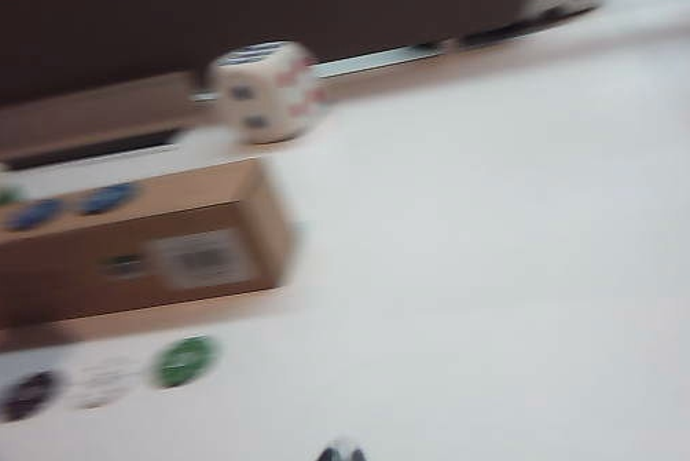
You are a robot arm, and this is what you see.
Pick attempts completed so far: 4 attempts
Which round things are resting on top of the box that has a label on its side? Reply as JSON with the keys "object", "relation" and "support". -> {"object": "blue chips", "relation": "on", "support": "brown box"}
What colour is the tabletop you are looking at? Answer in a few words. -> White
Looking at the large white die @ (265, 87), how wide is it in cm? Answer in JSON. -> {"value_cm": 10.9}
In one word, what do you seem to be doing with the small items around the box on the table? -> Sorting
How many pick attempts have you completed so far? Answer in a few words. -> 4 attempts
